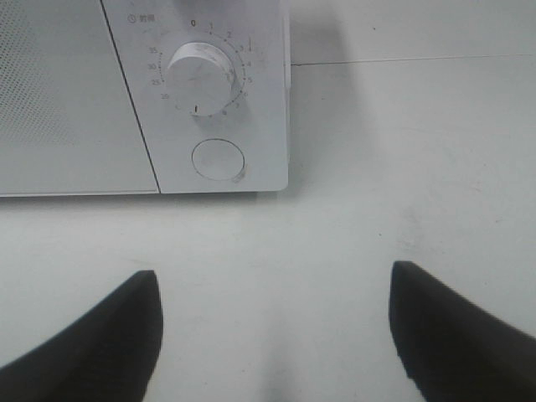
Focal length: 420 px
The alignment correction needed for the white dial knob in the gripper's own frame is thirty-four millimetres left and forty-eight millimetres up.
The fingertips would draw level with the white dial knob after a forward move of one hundred twenty-nine millimetres.
